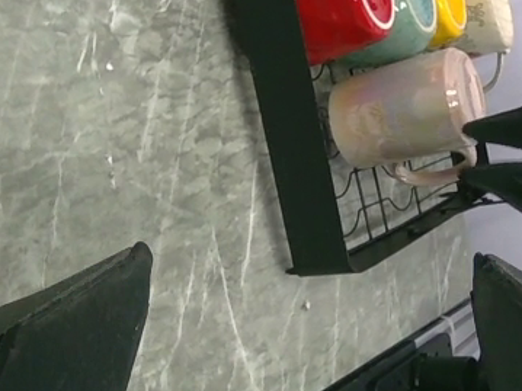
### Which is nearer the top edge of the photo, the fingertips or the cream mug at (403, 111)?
The cream mug at (403, 111) is nearer the top of the photo than the fingertips.

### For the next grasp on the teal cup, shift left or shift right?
My answer: right.

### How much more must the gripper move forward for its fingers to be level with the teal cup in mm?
Roughly 341 millimeters ahead of the tips.

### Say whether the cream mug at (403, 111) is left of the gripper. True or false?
false

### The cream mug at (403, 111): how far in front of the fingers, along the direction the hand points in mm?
Around 268 millimeters forward.

